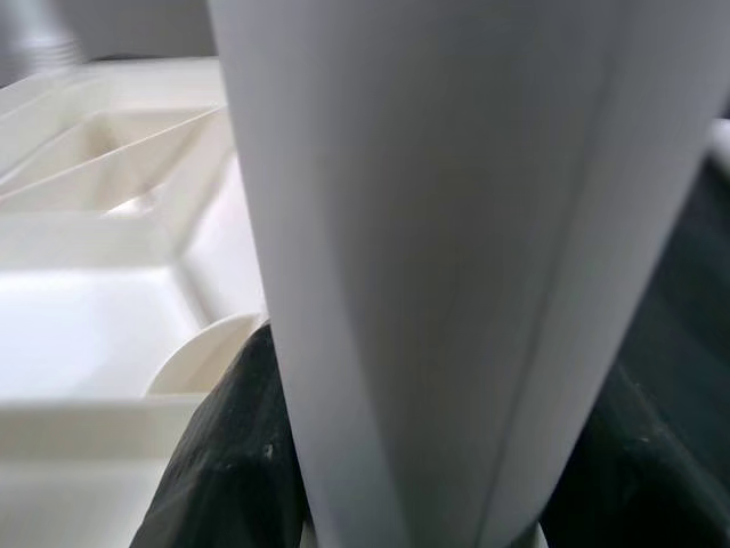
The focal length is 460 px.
The camera sees point <317, 276> at a depth of 0.054 m.
The distance from point <415, 236> to point <151, 227> is 0.220 m.
Point <415, 236> is at a depth of 0.049 m.
From the camera's viewpoint, the farther of point <480, 102> and point <41, 48> is point <41, 48>.
Looking through the camera, point <635, 147> is about 0.045 m away.
The distance separating point <480, 102> and point <317, 276> is roughly 0.026 m.
Comparing point <244, 381> with point <151, 227>, the nearer to the camera is point <244, 381>.
